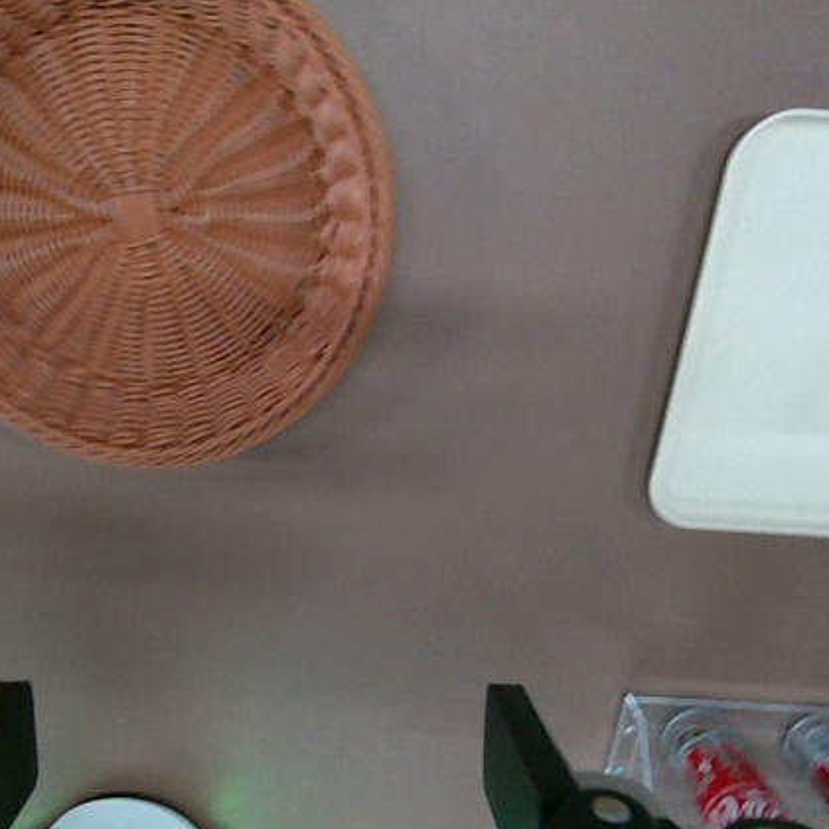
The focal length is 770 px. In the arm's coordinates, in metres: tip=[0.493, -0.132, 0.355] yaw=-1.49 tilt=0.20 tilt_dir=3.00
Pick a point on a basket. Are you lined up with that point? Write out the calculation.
Basket: pixel (129, 204)
Going straight down, the gripper lands at: (322, 352)
Error right in the picture ≈ -0.118 m
Error up in the picture ≈ 0.083 m
Picture right, in the arm's axes = (cos(yaw), sin(yaw)) = (cos(-1.49), sin(-1.49)) = (0.081, -0.997)
Picture up, in the arm's axes = (-sin(yaw), cos(yaw)) = (0.997, 0.081)
Move = error right × picture right + error up × picture up = -0.118 × (0.081, -0.997) + 0.083 × (0.997, 0.081) = (0.073, 0.124) m
New position = tip + move = (0.493, -0.132) + (0.073, 0.124) = (0.566, -0.008) m
Distance to move = √(0.073² + 0.124²) = 0.144 m
Lined up (within 0.02 m)? 0.144 ≥ 0.02, so no
